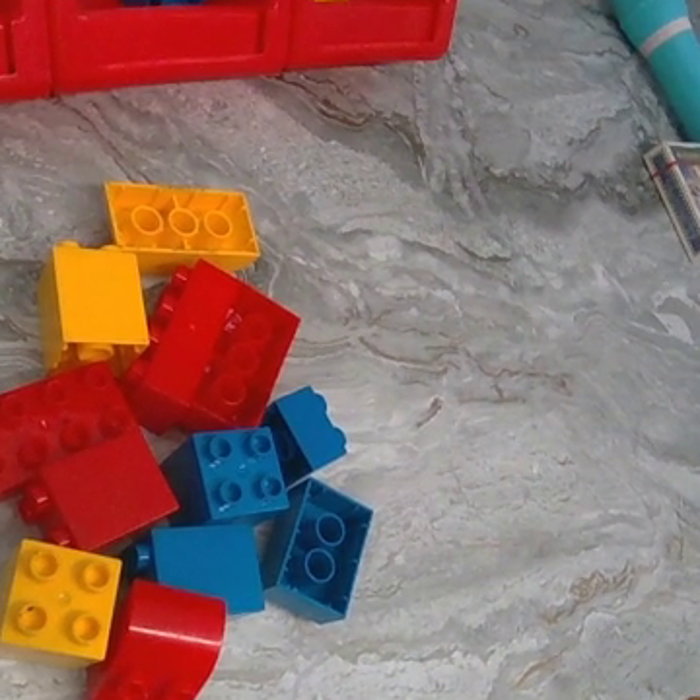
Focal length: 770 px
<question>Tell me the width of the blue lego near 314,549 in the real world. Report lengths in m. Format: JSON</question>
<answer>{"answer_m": 0.037}</answer>
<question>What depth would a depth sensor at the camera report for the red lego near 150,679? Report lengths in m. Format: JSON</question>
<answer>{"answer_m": 0.241}</answer>
